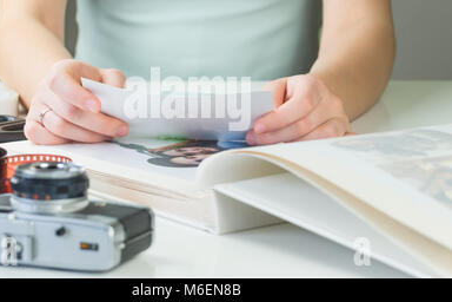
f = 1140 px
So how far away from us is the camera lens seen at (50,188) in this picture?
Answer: 69.8 centimetres
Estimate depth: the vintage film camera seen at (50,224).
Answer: 69.6 centimetres
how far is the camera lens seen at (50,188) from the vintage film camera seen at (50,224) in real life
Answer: 2.2 centimetres
